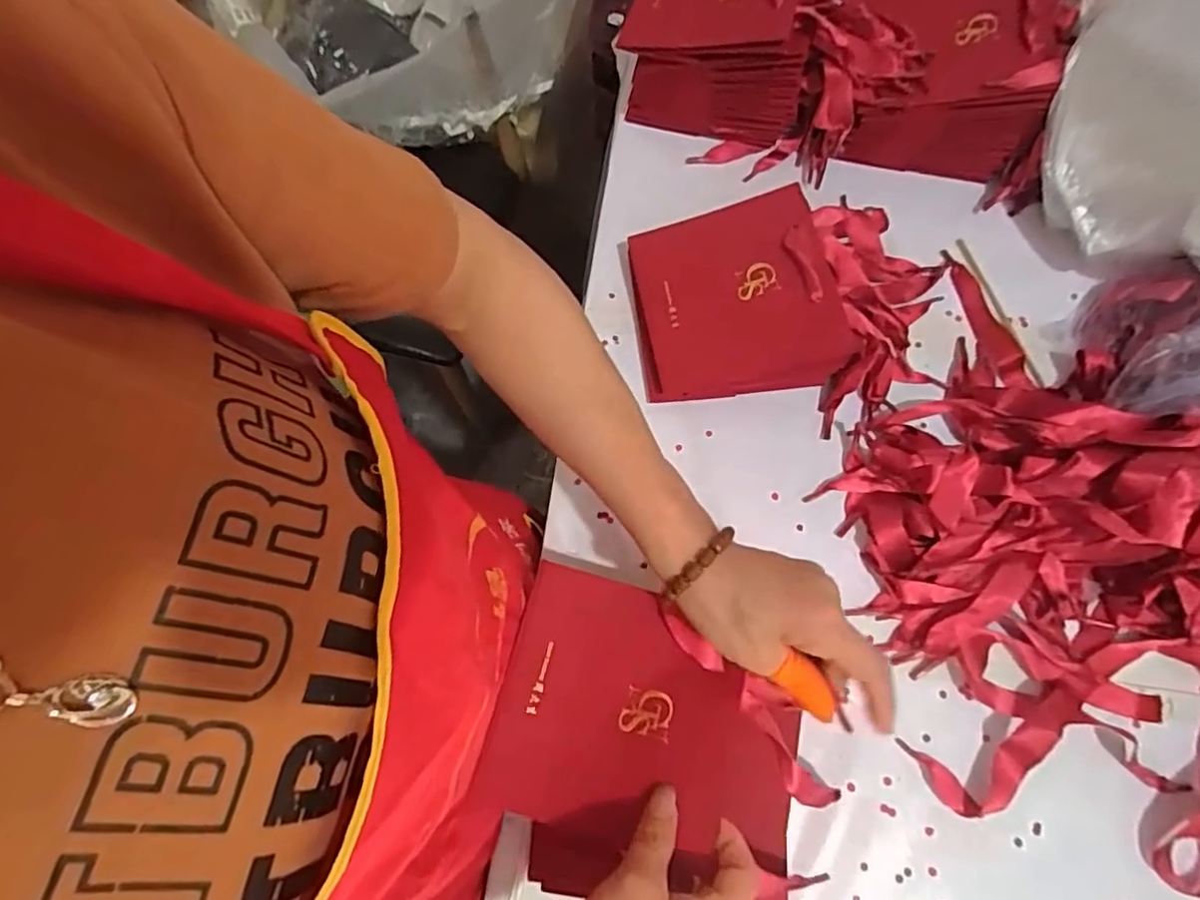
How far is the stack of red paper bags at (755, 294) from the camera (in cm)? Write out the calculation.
Endpoints: (640, 346), (835, 281)
Actual span ≈ 15.8 cm
Span in the image = √((835 − 640)² + (346 − 281)²) = 206 px
Focal length ≈ 630 px
Depth = focal length × actual span / span in the image = 630 × 15.8 / 206 = 48.3 cm
